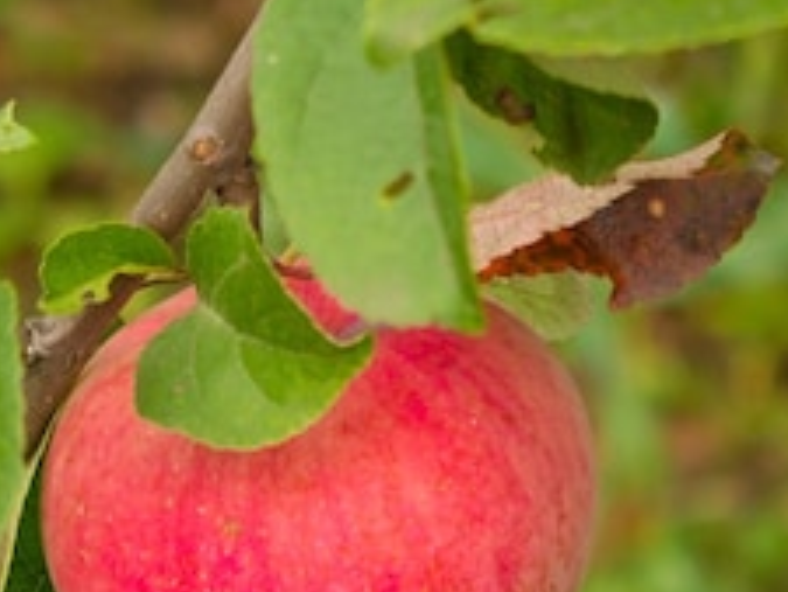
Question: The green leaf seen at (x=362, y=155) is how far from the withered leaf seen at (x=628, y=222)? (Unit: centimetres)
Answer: 6.9cm

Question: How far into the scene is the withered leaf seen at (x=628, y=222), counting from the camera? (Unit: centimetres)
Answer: 49.5cm

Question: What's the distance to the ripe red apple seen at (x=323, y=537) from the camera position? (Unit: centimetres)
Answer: 49.0cm

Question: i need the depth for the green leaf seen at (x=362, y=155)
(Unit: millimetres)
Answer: 439mm

